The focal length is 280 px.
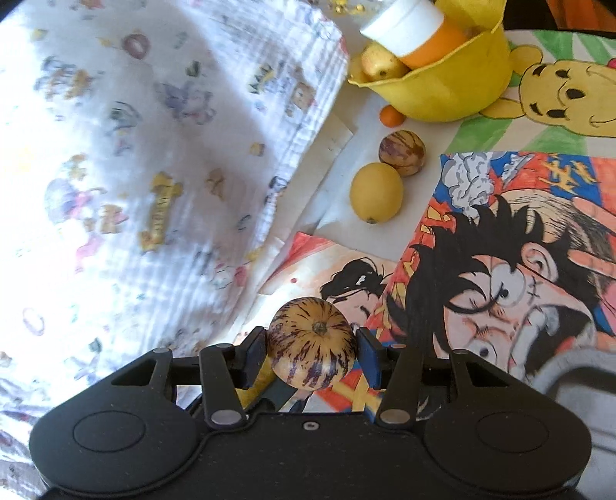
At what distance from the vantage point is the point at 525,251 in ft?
0.563

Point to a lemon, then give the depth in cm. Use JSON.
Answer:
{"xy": [375, 192], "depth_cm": 26.2}

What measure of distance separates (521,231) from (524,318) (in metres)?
0.069

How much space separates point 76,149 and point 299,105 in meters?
0.232

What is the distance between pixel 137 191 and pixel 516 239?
0.311 m

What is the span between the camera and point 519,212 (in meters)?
0.184

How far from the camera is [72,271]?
192 mm

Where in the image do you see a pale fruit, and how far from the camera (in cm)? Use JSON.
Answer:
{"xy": [381, 60], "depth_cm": 25.9}

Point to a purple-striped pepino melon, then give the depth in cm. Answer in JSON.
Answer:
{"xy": [312, 353], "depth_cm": 12.3}

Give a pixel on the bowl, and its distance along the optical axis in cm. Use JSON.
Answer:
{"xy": [454, 92], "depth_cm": 21.4}

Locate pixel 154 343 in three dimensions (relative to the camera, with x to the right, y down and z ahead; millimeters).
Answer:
(-157, 79, 252)

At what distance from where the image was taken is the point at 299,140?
0.298 metres

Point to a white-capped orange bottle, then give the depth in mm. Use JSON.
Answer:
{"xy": [415, 31], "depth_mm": 194}

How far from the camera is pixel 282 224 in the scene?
1.122 feet

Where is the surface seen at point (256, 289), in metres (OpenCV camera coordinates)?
(-0.068, 0.030, 0.355)

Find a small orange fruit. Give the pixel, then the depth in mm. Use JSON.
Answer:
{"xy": [390, 115], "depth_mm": 333}

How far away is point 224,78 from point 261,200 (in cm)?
14.4

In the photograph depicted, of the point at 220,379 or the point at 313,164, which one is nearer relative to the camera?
the point at 220,379

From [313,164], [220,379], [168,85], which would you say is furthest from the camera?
[313,164]

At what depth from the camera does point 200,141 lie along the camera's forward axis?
25.5 cm

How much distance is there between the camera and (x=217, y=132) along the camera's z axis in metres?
0.266

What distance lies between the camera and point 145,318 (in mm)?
241

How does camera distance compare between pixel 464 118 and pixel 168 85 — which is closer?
pixel 168 85
